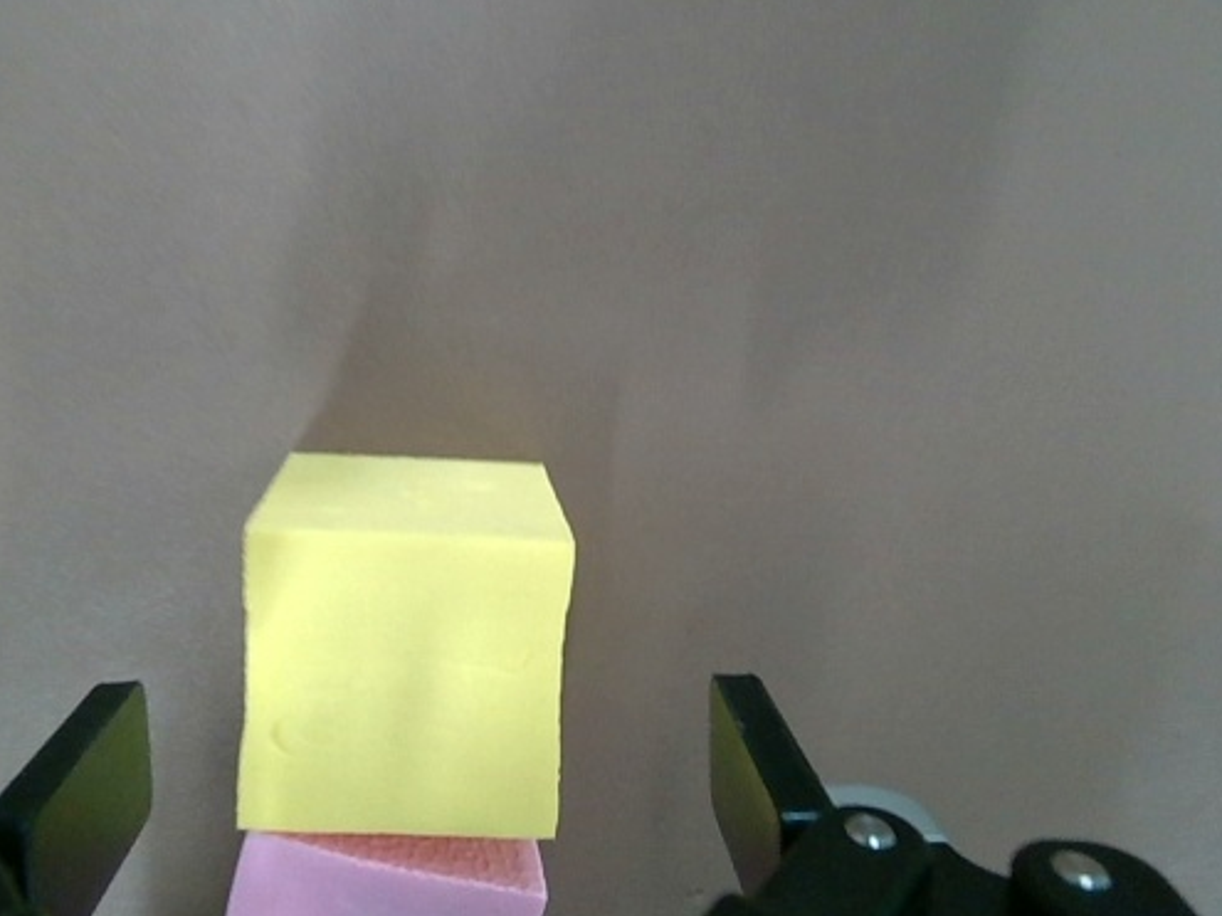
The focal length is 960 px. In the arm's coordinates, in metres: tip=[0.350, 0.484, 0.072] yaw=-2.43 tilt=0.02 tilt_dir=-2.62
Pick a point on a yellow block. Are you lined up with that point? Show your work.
Yellow block: at (406, 645)
Where the gripper would land: (431, 658)
Error right in the image ~ -0.004 m
Error up in the image ~ 0.003 m
Image right, in the arm's axes = (cos(yaw), sin(yaw)) = (cos(-2.43), sin(-2.43)) = (-0.757, -0.653)
Image up, in the arm's axes = (-sin(yaw), cos(yaw)) = (0.653, -0.757)
Move = error right * image right + error up * image up = -0.004 * (-0.757, -0.653) + 0.003 * (0.653, -0.757) = (0.005, 0.000) m
Goal = tip + move = (0.350, 0.484) + (0.005, 0.000) = (0.355, 0.484) m
Distance to move = sqrt(0.005**2 + 0.000**2) = 0.005 m
Lined up (within 0.02 m)? 0.005 < 0.02, so yes
